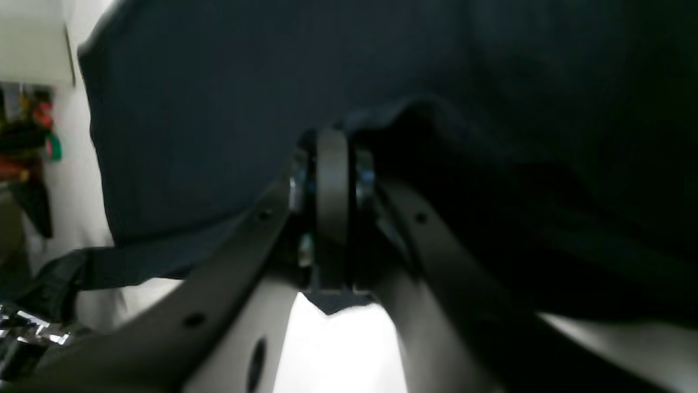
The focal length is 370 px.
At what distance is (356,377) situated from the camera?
0.762ft

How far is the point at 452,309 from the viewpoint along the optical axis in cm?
6.0

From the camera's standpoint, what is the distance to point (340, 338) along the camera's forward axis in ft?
0.781

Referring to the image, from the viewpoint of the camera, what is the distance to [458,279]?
0.218ft

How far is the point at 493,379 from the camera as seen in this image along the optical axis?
0.048 meters

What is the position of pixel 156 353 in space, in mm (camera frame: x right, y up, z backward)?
(-27, -22, -50)

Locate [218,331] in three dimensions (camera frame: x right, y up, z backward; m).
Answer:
(-0.020, -0.020, -0.055)

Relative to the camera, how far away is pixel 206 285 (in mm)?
65

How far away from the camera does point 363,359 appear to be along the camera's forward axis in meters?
0.227

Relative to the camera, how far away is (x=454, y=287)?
0.211 feet

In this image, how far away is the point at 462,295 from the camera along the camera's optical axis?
6.3cm

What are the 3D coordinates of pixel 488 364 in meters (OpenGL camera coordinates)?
(0.019, -0.023, -0.050)
